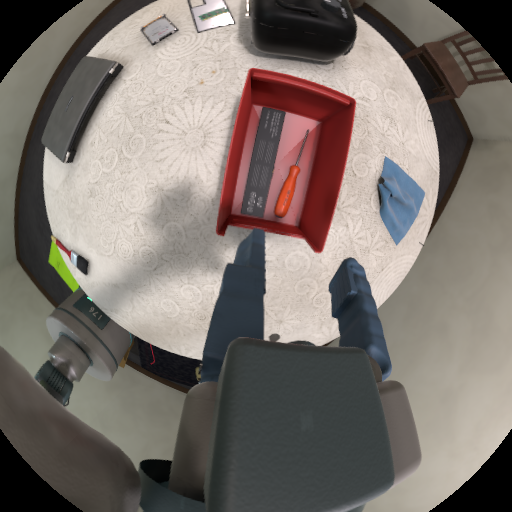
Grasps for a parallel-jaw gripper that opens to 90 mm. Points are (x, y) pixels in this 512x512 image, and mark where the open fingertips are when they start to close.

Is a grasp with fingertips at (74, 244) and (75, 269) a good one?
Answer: Yes

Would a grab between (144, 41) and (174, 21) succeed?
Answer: Yes

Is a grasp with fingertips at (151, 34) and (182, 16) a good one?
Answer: No

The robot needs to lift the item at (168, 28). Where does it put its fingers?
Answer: [[142, 39], [174, 20]]

